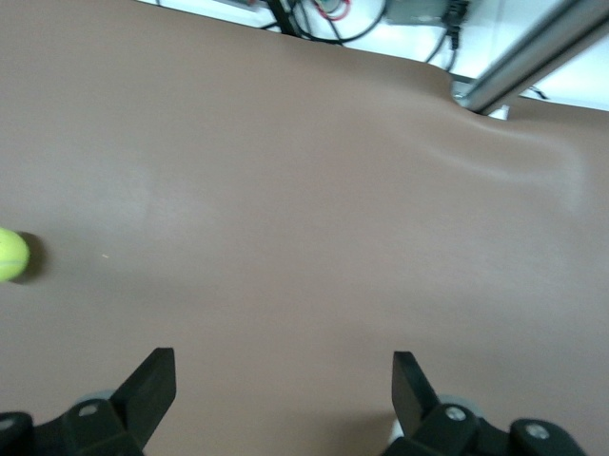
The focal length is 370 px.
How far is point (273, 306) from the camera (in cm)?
49.3
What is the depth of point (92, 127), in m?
0.497
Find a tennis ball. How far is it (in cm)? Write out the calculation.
Position in the image: (13, 247)
Endpoints: (14, 233), (14, 277)
Size in pixels = 277 - 233 = 44 px
Physical size ~ 5.6 cm
Depth = focal length * physical size / size in pixels = 370 * 5.6 / 44 = 47.1 cm
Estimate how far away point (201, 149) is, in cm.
50.0
